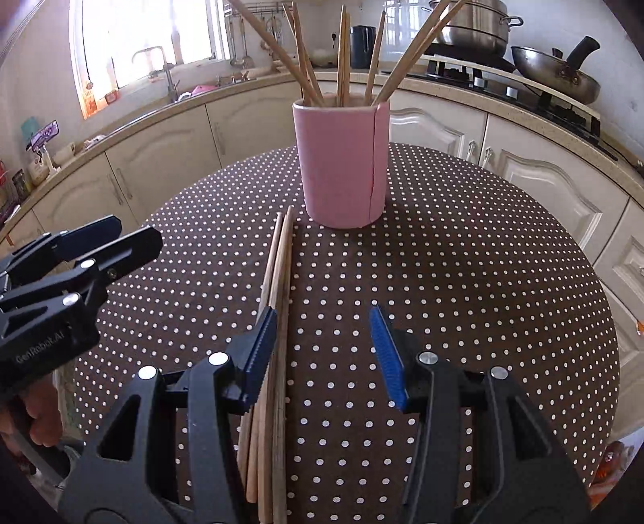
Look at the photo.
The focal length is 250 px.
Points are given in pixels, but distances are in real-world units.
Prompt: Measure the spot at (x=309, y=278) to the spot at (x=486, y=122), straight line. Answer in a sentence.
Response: The spot at (x=486, y=122) lies at a distance from the spot at (x=309, y=278) of about 22.4 in.

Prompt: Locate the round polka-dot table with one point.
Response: (x=483, y=262)

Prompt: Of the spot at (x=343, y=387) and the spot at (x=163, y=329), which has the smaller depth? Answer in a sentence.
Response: When the spot at (x=343, y=387) and the spot at (x=163, y=329) are compared by distance to the camera, the closer is the spot at (x=343, y=387).

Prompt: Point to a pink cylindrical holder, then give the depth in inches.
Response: (x=342, y=161), 7.2 in

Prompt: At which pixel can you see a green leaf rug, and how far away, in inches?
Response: I can't spot any green leaf rug.

